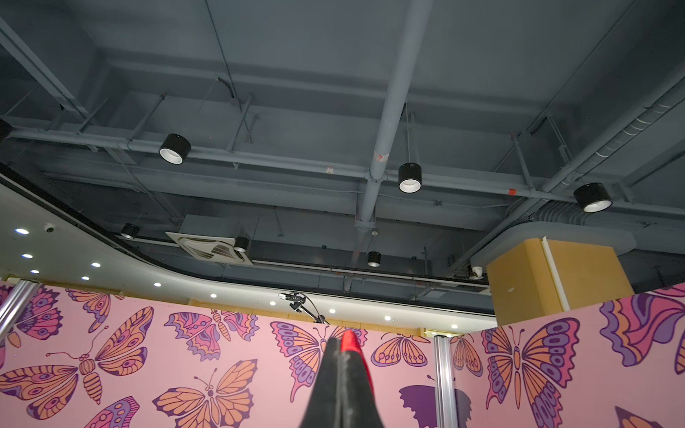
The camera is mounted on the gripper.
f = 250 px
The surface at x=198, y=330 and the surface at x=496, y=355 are 0.76 m apart.
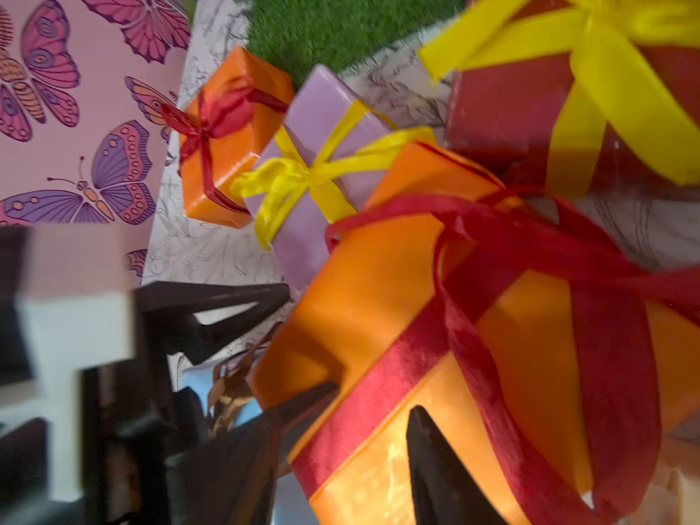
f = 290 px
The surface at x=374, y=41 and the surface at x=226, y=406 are 0.35 m apart.
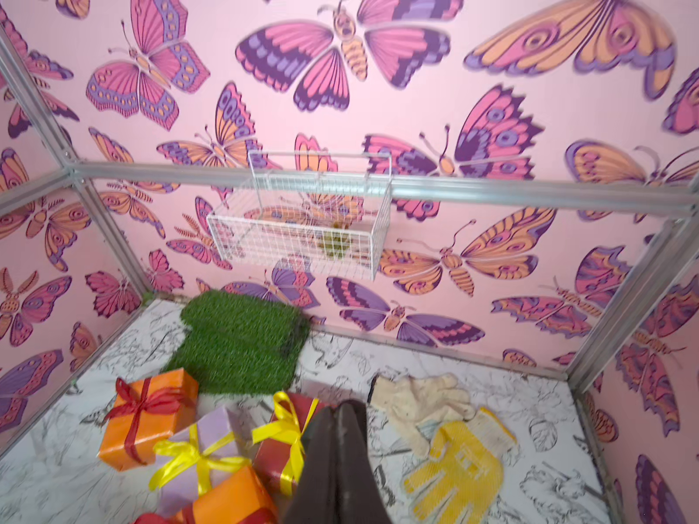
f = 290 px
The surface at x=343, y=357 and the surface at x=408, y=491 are 0.28 m apart.
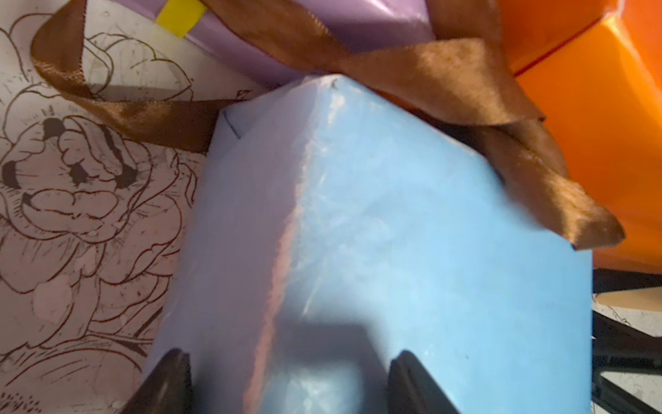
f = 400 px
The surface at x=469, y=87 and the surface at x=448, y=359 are 0.07 m apart.
